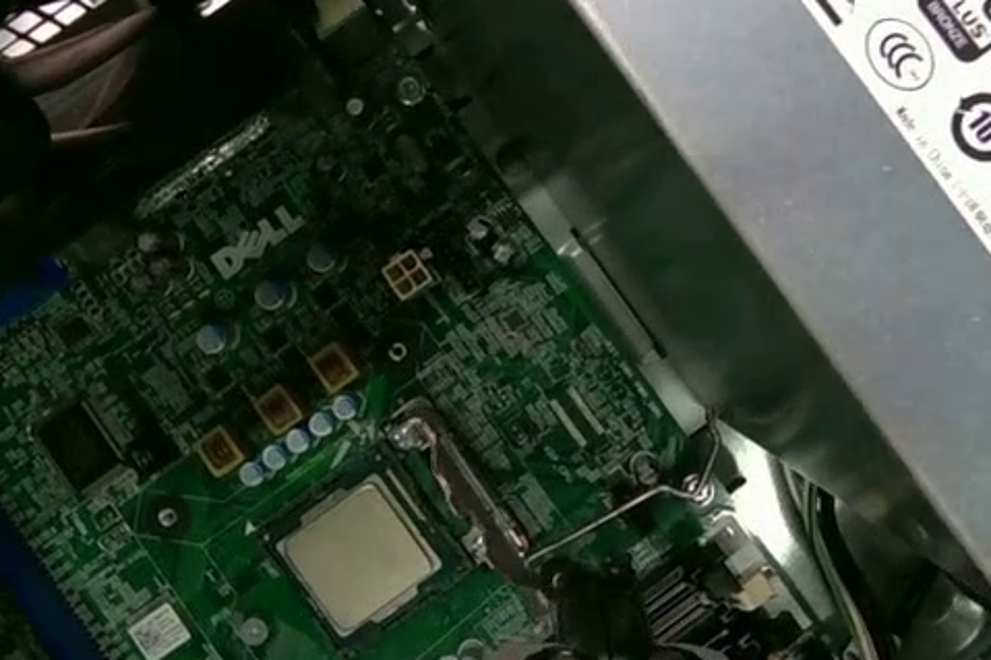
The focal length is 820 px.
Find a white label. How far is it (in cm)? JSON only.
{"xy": [160, 636], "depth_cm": 21.6}
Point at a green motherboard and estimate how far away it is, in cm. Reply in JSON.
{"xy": [178, 429], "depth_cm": 21.8}
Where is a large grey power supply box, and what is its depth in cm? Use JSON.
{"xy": [841, 38], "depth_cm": 8.2}
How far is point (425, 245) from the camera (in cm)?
22.1
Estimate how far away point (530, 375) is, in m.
0.221
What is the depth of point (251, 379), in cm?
21.9
